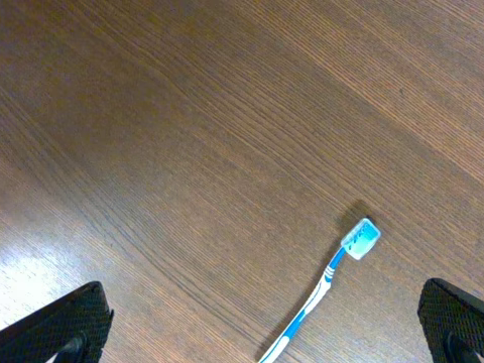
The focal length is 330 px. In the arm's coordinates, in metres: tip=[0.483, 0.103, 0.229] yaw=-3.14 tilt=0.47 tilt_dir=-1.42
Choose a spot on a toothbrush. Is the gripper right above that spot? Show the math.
Toothbrush: at (358, 242)
Where the gripper would land: (283, 218)
Offset right in the image ~ 0.073 m
Offset up in the image ~ -0.020 m
Image right, in the arm's axes = (cos(yaw), sin(yaw)) = (cos(-3.14), sin(-3.14)) = (-1.000, -0.002)
Image up, in the arm's axes = (-sin(yaw), cos(yaw)) = (0.002, -1.000)
Move = offset right * image right + offset up * image up = 0.073 * (-1.000, -0.002) + (-0.020) * (0.002, -1.000) = (-0.073, 0.020) m
Goal = tip + move = (0.483, 0.103) + (-0.073, 0.020) = (0.410, 0.123) m
Length of the move = sqrt((-0.073)**2 + 0.020**2) = 0.076 m
Lined up (within 0.02 m)? 0.076 >= 0.02, so no
